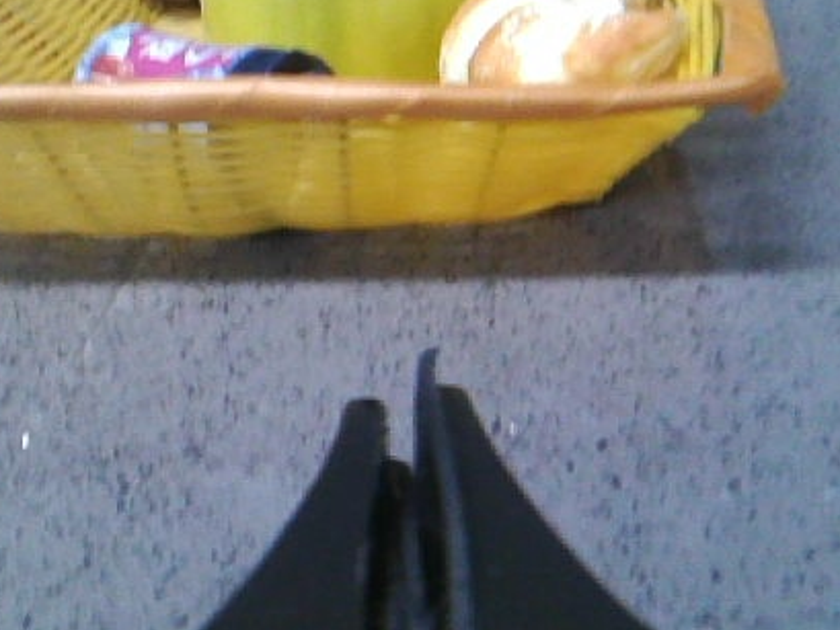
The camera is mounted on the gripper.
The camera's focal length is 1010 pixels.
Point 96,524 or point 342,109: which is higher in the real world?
point 342,109
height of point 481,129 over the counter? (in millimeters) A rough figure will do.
50 millimetres
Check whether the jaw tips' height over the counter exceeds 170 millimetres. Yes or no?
no
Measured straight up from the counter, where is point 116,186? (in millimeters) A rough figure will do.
31 millimetres
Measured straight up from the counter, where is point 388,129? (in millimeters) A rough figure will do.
51 millimetres
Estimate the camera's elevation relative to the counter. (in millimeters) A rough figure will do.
161 millimetres
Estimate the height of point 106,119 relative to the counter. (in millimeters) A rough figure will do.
58 millimetres
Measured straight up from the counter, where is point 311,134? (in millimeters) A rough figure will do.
50 millimetres
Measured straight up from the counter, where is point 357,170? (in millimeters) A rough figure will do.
34 millimetres
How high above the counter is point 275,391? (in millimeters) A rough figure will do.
0 millimetres
